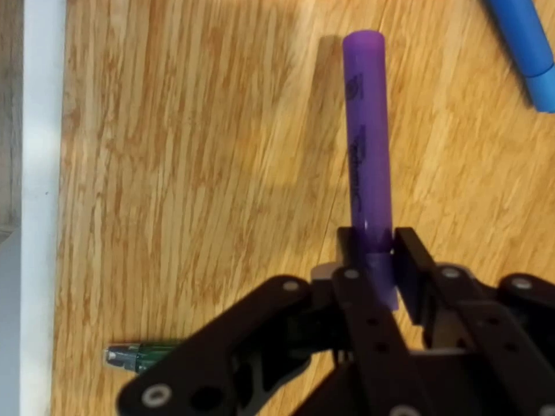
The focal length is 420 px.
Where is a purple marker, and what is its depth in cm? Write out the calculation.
Location: (368, 139)
Edges: (349, 171), (389, 169)
Span in the image = √((389 − 349)² + (171 − 169)²) = 40 px
Physical span ≈ 1.6 cm
Distance = focal length × physical span ÷ span in the image = 420 × 1.6 ÷ 40 = 16.8 cm
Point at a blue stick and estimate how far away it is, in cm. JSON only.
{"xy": [528, 51], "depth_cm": 22.4}
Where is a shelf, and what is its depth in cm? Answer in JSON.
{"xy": [187, 202], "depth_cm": 22.4}
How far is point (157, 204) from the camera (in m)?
0.22
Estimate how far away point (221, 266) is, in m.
0.24
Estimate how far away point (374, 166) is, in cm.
16.5
